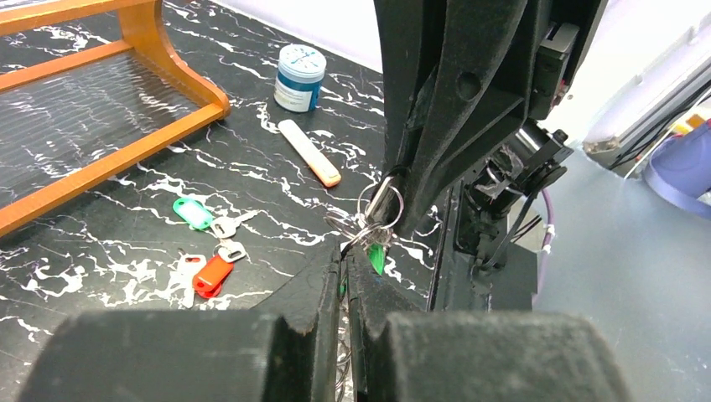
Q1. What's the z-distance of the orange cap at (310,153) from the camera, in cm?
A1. about 46.5 centimetres

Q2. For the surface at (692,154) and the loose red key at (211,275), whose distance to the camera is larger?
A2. the surface at (692,154)

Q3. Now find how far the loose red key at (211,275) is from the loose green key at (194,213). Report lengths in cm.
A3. about 7.7 centimetres

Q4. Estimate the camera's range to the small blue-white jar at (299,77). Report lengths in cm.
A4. about 48.3 centimetres

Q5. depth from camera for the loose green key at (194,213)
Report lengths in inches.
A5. about 14.9 inches

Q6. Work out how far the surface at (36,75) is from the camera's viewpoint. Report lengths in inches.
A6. about 16.8 inches

